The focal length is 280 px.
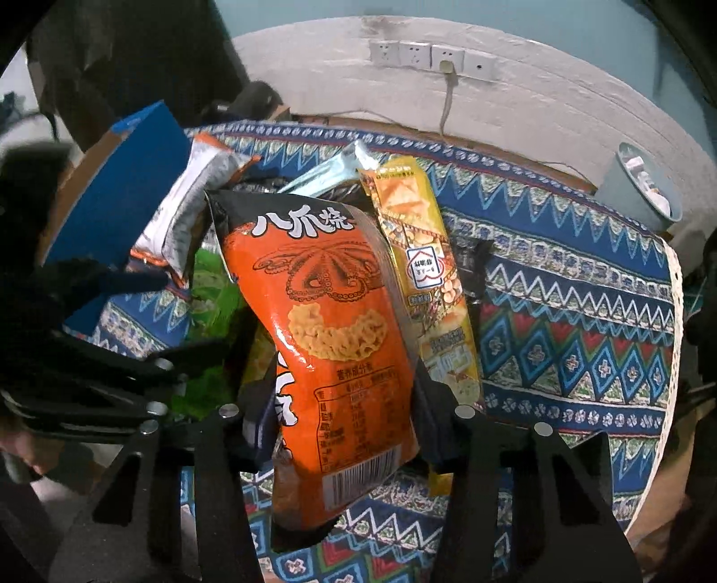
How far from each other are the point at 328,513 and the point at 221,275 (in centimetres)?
16.9

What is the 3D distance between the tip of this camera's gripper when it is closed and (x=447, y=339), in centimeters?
5.8

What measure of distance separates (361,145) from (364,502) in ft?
0.889

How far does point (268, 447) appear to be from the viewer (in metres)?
0.072

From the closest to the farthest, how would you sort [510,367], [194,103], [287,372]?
[287,372] < [510,367] < [194,103]

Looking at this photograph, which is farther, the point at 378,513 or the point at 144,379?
the point at 378,513

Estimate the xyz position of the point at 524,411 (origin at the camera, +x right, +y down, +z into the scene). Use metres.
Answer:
(0.128, 0.088, 0.157)

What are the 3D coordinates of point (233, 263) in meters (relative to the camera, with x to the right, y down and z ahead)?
(-0.040, -0.009, 0.093)

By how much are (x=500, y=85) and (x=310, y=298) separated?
777 mm

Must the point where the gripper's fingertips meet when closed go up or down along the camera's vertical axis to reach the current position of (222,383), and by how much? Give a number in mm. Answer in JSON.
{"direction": "down", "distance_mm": 25}

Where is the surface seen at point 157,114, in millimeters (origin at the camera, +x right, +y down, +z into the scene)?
(-246, -228, 241)

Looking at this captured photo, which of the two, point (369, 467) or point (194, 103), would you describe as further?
point (194, 103)

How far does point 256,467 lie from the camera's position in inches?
2.48

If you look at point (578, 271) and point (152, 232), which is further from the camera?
point (152, 232)

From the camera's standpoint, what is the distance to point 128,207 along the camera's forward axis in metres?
0.257

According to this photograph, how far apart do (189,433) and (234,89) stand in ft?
3.571

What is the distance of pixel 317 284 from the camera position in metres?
0.092

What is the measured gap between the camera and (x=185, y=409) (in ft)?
0.478

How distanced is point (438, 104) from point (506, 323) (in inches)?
28.83

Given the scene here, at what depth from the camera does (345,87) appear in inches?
27.72

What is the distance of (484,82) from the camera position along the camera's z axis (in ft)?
1.642

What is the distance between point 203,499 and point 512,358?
0.205 meters

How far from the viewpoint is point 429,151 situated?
0.762ft

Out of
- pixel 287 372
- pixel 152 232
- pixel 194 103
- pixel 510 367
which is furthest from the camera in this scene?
pixel 194 103

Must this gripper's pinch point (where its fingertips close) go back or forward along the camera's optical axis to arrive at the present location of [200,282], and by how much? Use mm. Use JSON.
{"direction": "forward", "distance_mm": 49}

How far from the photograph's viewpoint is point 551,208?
19.2cm

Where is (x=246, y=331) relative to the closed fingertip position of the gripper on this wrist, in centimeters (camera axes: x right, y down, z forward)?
(-7.1, -0.8, 5.1)
